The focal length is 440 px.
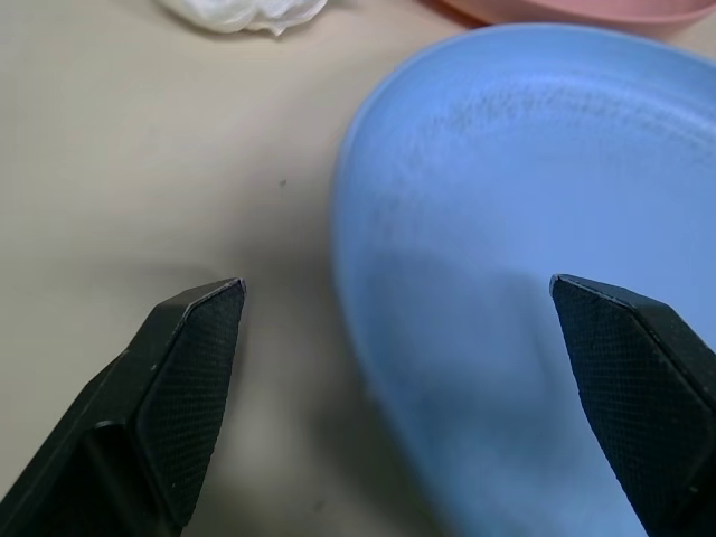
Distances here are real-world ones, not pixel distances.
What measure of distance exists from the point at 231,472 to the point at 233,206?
0.071m

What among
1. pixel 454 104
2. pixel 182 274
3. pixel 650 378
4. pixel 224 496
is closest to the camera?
pixel 650 378

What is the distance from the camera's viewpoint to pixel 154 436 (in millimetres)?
61

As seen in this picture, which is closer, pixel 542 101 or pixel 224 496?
pixel 224 496

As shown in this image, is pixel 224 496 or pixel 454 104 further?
pixel 454 104

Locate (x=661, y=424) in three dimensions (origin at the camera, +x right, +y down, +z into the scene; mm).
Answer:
(47, 24, 66)

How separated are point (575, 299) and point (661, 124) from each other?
0.128 metres

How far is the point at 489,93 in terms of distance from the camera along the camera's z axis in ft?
0.504

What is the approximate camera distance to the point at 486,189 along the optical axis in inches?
5.53

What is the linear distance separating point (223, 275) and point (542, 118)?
4.99 inches

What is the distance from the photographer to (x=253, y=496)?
0.298 ft

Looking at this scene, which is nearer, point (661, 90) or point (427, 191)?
point (427, 191)

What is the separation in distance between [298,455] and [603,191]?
0.134 meters

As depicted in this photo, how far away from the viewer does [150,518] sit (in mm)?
63

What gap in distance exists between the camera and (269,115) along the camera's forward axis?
0.489ft

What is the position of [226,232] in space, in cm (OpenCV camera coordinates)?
(-3.5, -1.0, 12.2)

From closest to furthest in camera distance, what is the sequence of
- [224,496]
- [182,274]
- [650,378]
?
1. [650,378]
2. [224,496]
3. [182,274]

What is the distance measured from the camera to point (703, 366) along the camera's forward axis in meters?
0.062

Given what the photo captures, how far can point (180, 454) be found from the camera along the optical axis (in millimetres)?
68

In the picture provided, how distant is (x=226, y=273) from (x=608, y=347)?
8.8 cm

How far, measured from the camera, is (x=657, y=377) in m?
0.067

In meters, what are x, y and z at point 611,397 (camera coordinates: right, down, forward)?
(0.047, 0.023, 0.078)
